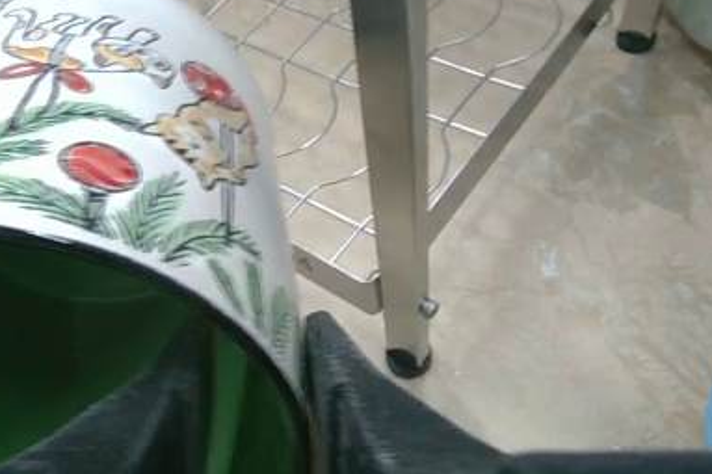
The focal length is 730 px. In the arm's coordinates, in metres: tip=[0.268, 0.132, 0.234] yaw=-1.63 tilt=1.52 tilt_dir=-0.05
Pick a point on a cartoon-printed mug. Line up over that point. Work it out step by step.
Cartoon-printed mug: pixel (51, 186)
Where the gripper would land: (254, 325)
Error right in the picture ~ -0.017 m
Error up in the picture ~ -0.007 m, after correcting for the viewing angle (in raw pixels, the point is above the landing spot)
Picture right, in the arm's axes = (cos(yaw), sin(yaw)) = (cos(-1.63), sin(-1.63)) = (-0.059, -0.998)
Picture up, in the arm's axes = (-sin(yaw), cos(yaw)) = (0.998, -0.059)
Move = error right * picture right + error up * picture up = -0.017 * (-0.059, -0.998) + (-0.007) * (0.998, -0.059) = (-0.006, 0.017) m
Goal = tip + move = (0.268, 0.132) + (-0.006, 0.017) = (0.262, 0.149) m
Length of the move = sqrt((-0.006)**2 + 0.017**2) = 0.018 m
Lined up before the move (within 0.02 m)? 0.018 < 0.02, so yes
